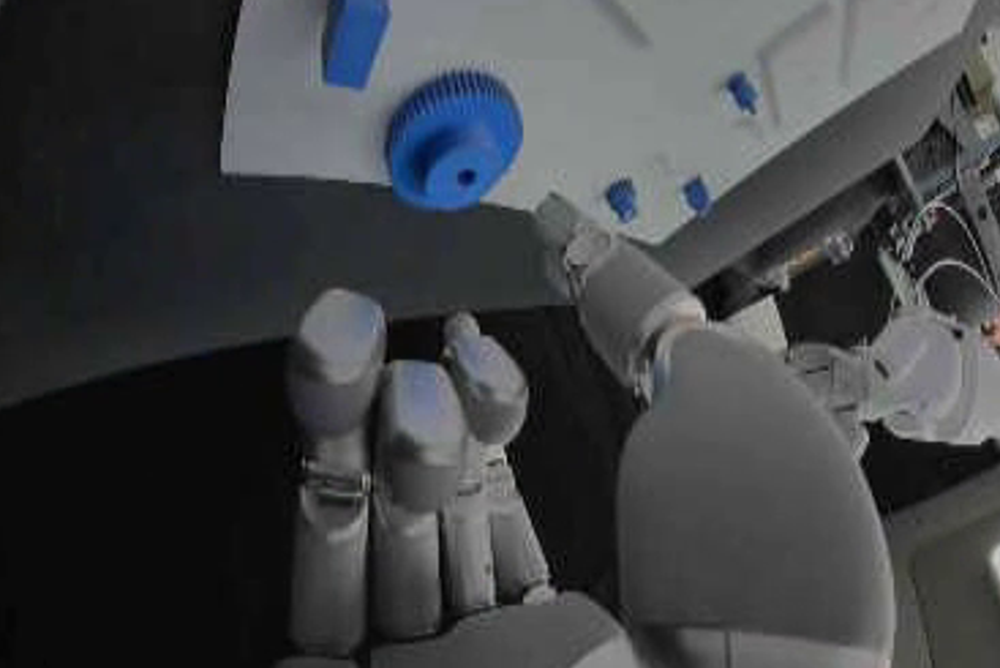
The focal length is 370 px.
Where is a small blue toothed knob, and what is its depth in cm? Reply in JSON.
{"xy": [456, 134], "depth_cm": 12.3}
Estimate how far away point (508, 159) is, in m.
0.151
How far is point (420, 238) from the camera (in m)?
0.209
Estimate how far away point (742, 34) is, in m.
0.142
